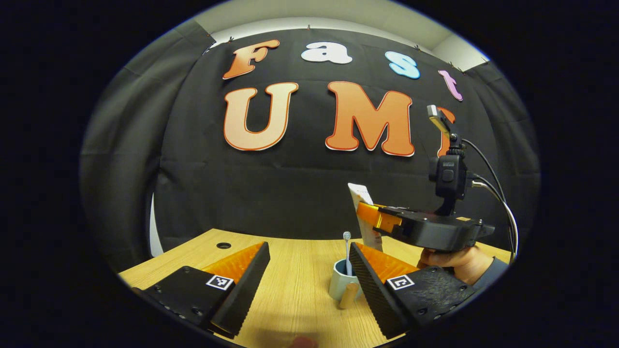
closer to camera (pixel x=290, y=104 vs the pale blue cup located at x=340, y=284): The pale blue cup located at x=340, y=284
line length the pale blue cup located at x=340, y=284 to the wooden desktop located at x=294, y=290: 0.12 metres
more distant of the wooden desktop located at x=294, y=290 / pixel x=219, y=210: Pixel x=219, y=210
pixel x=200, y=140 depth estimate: 0.52 metres
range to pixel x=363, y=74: 0.50 metres
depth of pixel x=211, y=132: 0.52 metres
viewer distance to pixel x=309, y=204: 0.56 metres
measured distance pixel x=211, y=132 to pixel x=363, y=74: 0.70 metres
